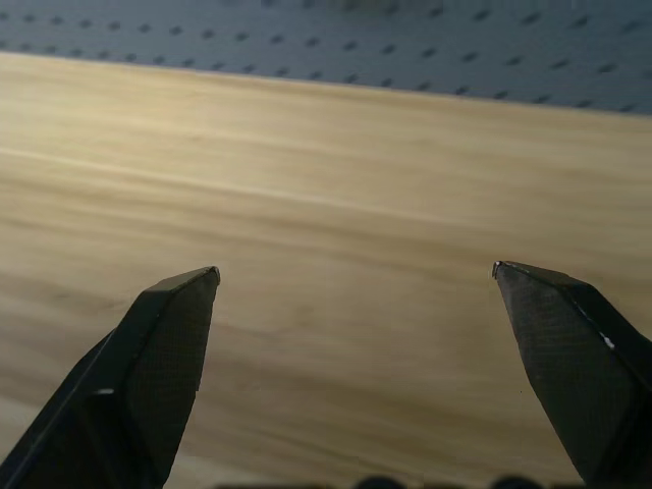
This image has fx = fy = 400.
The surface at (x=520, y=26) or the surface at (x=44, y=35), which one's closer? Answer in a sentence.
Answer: It's the surface at (x=520, y=26).
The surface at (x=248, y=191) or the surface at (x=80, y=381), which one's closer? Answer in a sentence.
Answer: It's the surface at (x=80, y=381).
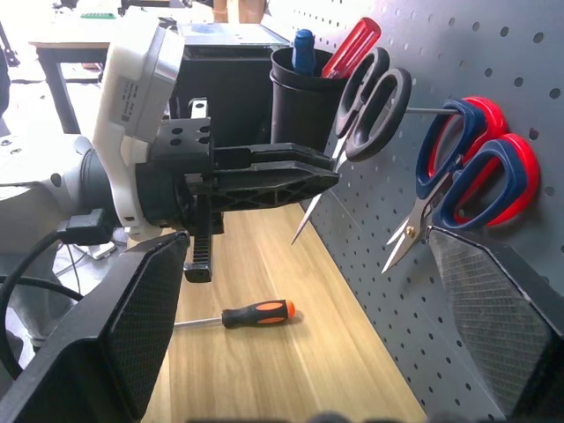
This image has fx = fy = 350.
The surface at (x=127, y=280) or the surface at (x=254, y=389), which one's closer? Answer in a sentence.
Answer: It's the surface at (x=127, y=280).
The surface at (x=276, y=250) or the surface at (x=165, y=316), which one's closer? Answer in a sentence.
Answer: It's the surface at (x=165, y=316).
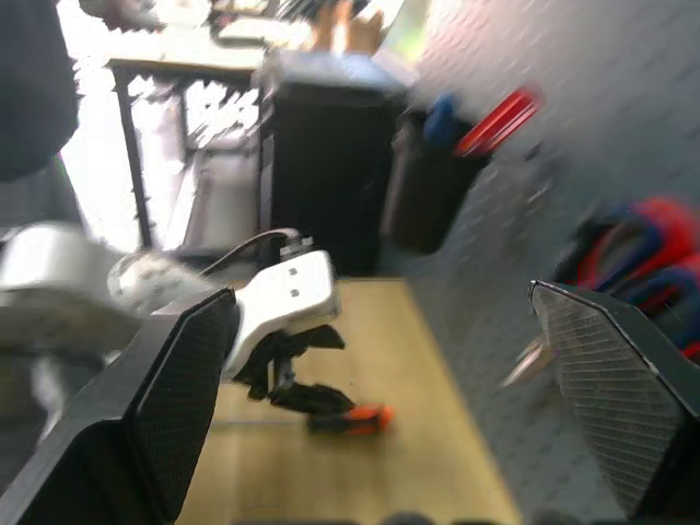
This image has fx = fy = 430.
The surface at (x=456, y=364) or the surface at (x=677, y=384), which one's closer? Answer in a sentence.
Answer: It's the surface at (x=677, y=384).
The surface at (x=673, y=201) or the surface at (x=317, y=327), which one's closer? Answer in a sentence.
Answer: It's the surface at (x=673, y=201).
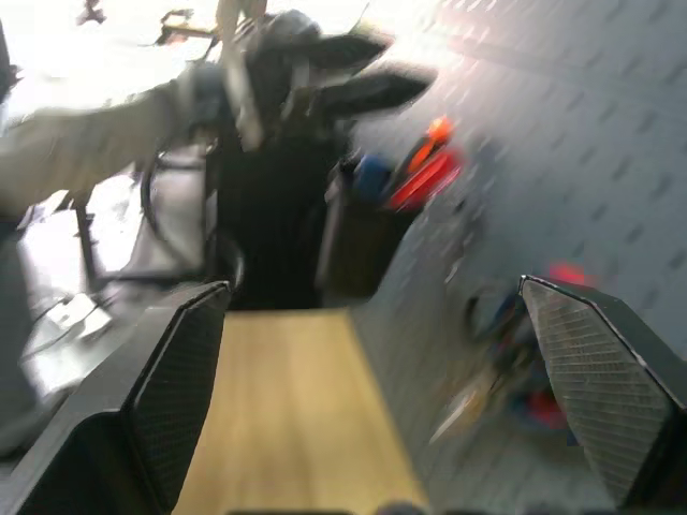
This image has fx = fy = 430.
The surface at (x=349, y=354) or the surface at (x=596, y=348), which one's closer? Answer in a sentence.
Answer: It's the surface at (x=596, y=348).
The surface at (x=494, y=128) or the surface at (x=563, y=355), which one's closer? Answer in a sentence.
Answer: It's the surface at (x=563, y=355).
